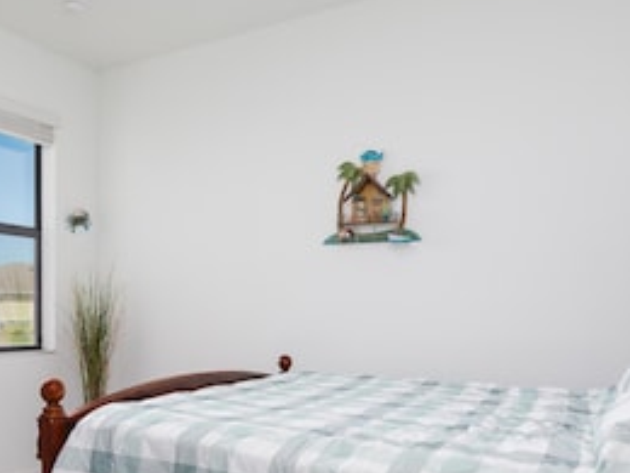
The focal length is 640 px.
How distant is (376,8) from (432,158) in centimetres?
89

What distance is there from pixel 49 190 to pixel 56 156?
220 millimetres

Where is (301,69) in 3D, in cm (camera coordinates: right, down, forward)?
(-10, -92, 381)

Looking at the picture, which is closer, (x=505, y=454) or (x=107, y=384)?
(x=505, y=454)

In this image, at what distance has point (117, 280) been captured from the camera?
13.8 ft

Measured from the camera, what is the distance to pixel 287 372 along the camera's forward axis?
3.41 meters

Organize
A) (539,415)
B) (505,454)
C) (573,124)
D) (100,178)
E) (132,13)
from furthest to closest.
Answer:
(100,178) > (132,13) > (573,124) > (539,415) > (505,454)

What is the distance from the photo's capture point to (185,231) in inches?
159

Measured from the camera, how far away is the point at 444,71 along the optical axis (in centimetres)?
343

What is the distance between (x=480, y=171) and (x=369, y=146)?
0.62 metres

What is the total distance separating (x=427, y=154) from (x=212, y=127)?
1.39m

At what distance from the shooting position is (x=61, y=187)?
408cm

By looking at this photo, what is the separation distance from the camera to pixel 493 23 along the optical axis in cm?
334

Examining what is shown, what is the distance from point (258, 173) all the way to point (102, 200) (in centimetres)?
122

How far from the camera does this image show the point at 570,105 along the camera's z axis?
3.13m

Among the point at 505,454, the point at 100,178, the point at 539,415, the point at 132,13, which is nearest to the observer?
the point at 505,454

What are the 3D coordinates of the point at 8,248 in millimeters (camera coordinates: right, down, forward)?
(-1905, 87, 3833)

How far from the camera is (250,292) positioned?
12.5 ft

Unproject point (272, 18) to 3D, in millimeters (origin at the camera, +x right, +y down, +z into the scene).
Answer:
(-266, -1219, 3864)

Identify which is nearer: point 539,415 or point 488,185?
point 539,415

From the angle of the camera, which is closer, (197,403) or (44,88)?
(197,403)

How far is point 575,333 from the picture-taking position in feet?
9.76

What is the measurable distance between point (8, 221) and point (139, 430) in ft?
8.38
